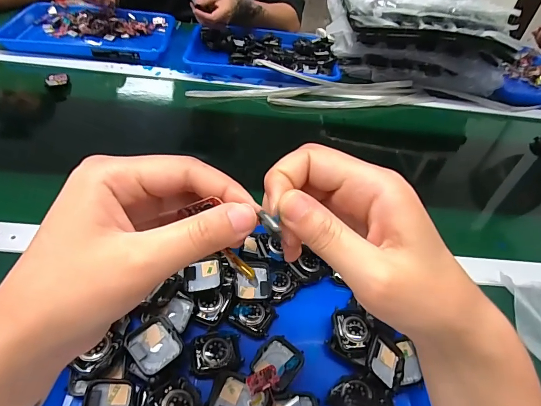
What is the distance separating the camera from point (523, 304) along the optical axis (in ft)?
1.290

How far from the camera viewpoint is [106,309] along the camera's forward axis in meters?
0.137

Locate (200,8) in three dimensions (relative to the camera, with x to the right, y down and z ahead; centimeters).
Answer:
(-14.7, -41.0, 75.5)

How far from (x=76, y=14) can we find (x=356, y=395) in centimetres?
99.3

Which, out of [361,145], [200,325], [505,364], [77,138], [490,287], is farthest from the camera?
[77,138]

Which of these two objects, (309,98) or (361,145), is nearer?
(309,98)

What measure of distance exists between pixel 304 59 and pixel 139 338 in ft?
2.136

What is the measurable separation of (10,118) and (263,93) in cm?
115.3

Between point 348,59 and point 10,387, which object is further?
point 348,59

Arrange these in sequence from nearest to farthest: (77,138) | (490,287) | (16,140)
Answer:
(490,287) < (16,140) < (77,138)

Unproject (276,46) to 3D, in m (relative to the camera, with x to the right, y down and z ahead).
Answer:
(0.014, -0.373, 0.854)

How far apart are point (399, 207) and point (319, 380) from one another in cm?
22.3

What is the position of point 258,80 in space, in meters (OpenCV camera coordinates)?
(-0.026, -0.255, 0.745)

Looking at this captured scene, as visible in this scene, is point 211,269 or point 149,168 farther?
point 211,269

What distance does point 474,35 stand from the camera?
2.310 feet

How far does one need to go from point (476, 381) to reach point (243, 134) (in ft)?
3.562

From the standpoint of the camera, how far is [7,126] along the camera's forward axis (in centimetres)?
134.8

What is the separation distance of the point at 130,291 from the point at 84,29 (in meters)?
0.884

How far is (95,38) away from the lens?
82.9cm

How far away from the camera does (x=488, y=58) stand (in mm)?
748

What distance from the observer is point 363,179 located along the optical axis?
0.162m

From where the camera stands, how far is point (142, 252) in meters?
0.137

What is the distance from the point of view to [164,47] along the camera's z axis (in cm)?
77.5
